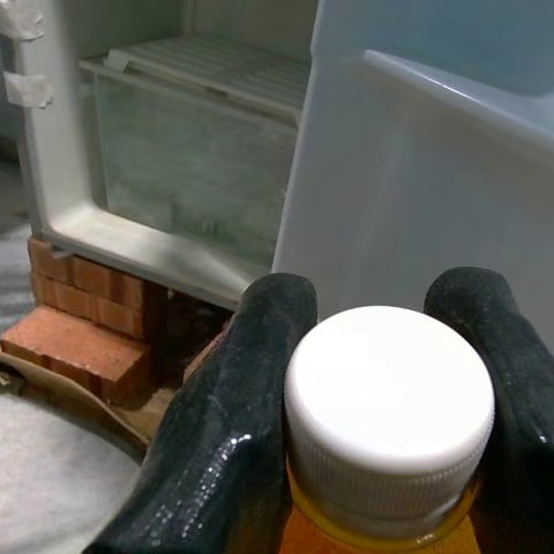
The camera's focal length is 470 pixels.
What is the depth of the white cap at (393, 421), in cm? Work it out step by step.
Actual size ≈ 2.6 cm
Opposite edges: (287, 421), (492, 421)
Size in the image = 492 - 287 = 205 px
Depth = focal length × actual size / size in the image = 470 × 2.6 / 205 = 6.0 cm
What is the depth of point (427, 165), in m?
0.30
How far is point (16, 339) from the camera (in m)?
0.74
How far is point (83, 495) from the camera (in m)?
0.64
